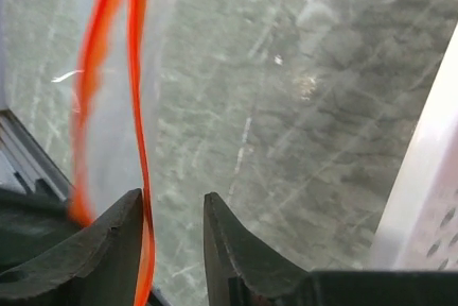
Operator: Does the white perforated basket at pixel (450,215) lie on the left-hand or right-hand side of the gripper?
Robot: Right.
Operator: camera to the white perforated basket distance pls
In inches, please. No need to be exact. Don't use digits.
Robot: Five inches.
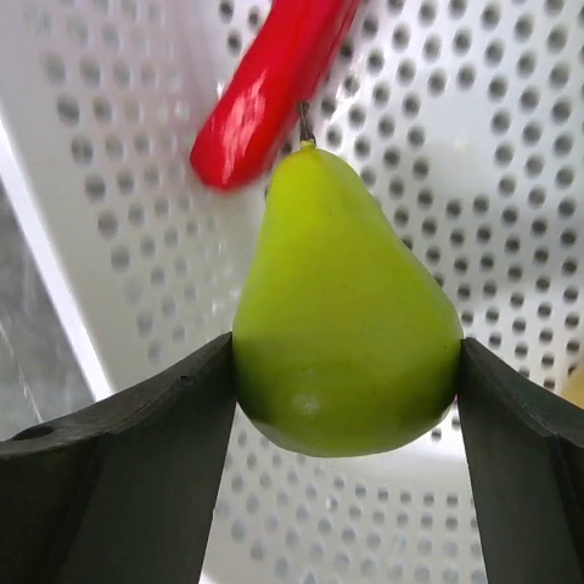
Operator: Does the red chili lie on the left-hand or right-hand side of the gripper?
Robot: Left.
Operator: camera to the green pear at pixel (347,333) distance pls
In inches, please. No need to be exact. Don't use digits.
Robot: Five inches.
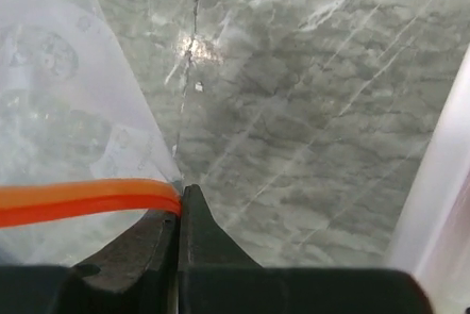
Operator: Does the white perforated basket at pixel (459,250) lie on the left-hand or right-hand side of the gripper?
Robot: Right.
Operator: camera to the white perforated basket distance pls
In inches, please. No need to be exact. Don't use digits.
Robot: Seven inches.
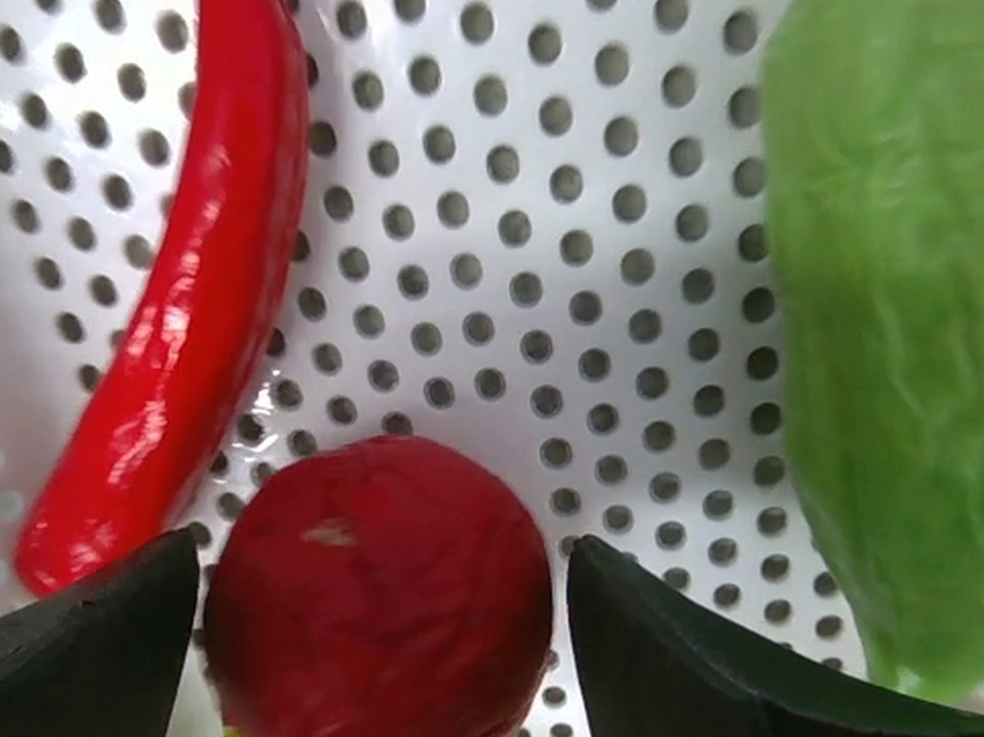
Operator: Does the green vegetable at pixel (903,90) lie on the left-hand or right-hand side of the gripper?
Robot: Right.
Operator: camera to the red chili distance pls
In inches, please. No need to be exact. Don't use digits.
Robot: Six inches.
